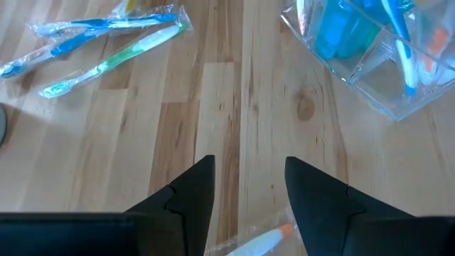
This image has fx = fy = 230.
The toothbrush seen at (138, 47) — left of the gripper or not? Return a boolean.

True

In the hand cam, gripper up or down to aim squarely at the toothbrush seen at (138, 47)? Tell me briefly.

In the picture, up.

How far forward is the toothbrush seen at (138, 47), measured from the fingertips along where the gripper points? Tell me briefly.

Roughly 20.1 cm ahead of the tips.

